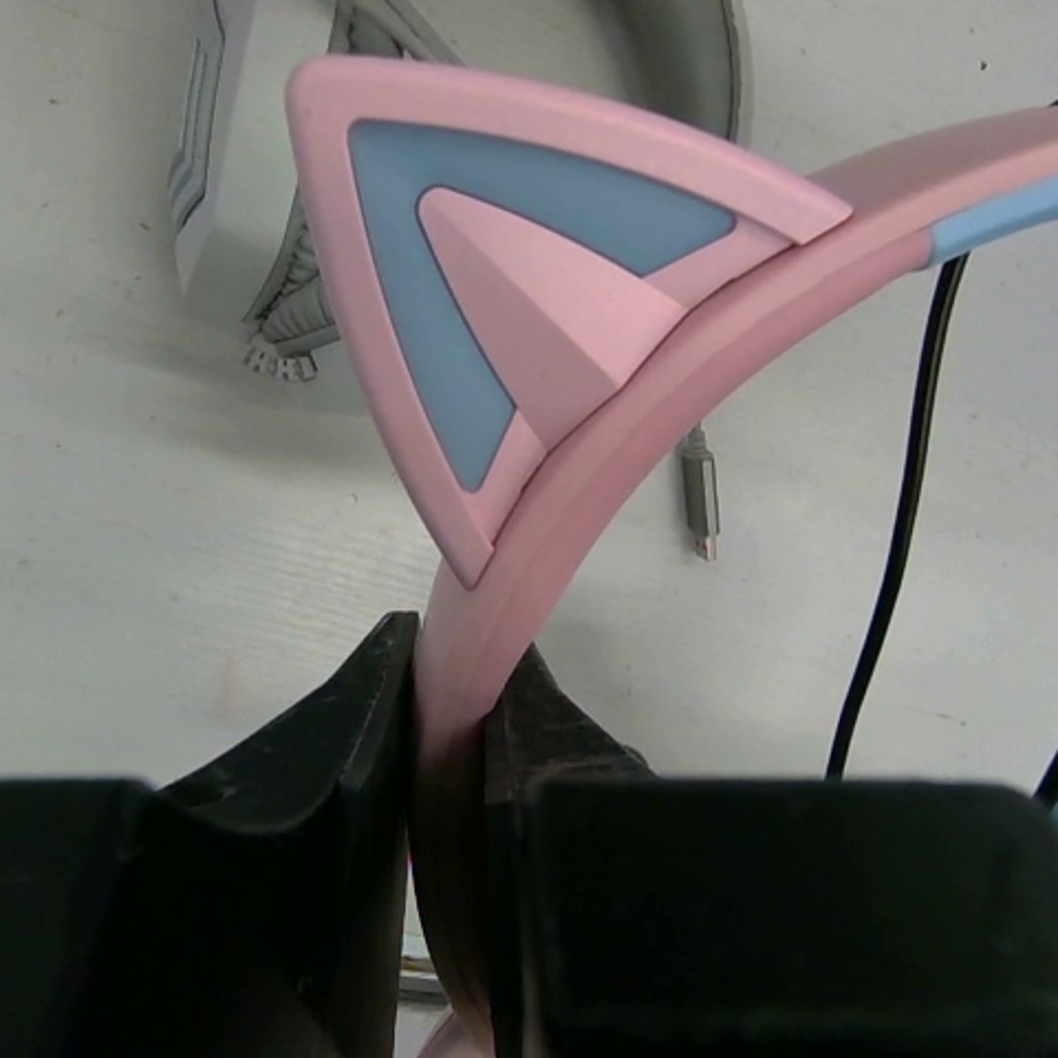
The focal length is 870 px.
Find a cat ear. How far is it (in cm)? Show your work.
Location: (527, 289)
Edge pixels: (325, 57), (633, 372)
Size in pixels = √((633 − 325)² + (372 − 57)²) = 441 px
Real size ≈ 4.0 cm
Depth = focal length × real size / size in pixels = 870 × 4.0 / 441 = 7.9 cm
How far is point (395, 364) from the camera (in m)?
0.086
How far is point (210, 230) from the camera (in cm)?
23.2
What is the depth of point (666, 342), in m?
0.085
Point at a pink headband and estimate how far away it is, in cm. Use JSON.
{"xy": [726, 289], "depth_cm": 8.4}
